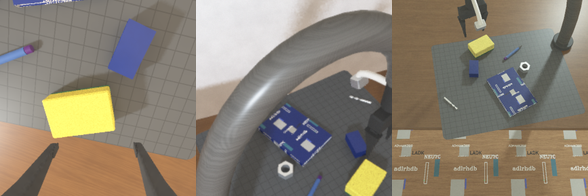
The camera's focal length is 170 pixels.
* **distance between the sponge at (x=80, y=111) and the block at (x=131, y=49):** 0.109 metres
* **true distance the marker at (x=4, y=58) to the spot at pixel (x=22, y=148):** 0.160 metres
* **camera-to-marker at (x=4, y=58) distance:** 0.257 metres
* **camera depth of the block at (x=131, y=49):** 0.222 metres
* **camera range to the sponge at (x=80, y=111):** 0.245 metres
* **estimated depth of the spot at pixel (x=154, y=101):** 0.268 metres
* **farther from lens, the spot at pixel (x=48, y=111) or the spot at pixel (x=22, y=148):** the spot at pixel (x=22, y=148)
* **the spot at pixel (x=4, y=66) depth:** 0.273 metres
